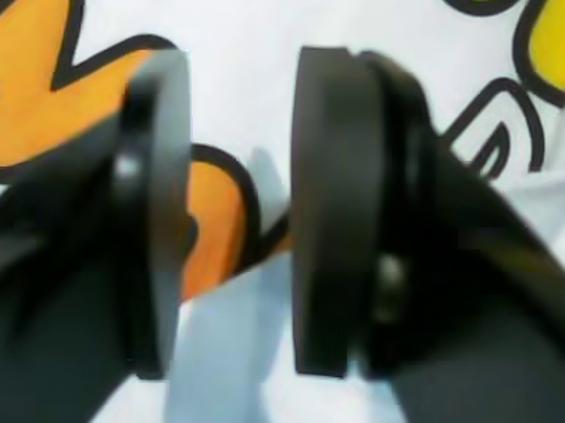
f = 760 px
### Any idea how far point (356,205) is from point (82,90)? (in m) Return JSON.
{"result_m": 0.065}

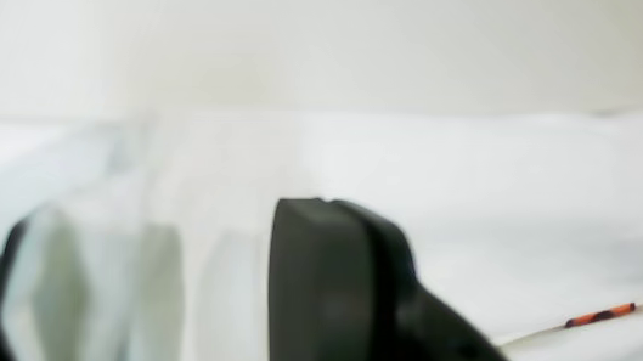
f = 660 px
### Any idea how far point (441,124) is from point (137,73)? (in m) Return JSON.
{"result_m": 0.101}

